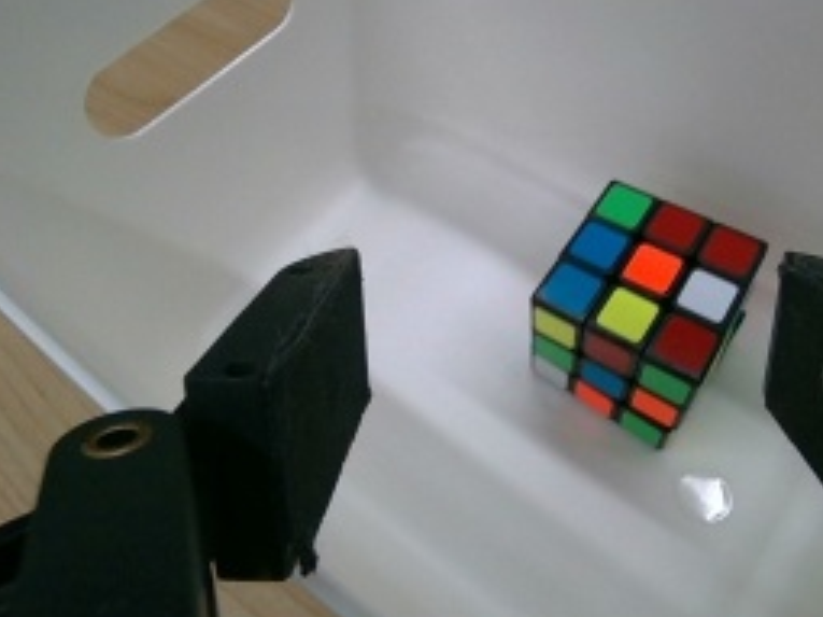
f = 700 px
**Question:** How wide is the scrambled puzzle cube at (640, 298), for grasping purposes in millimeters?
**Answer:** ~56 mm

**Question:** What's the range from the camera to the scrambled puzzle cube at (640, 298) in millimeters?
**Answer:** ~213 mm

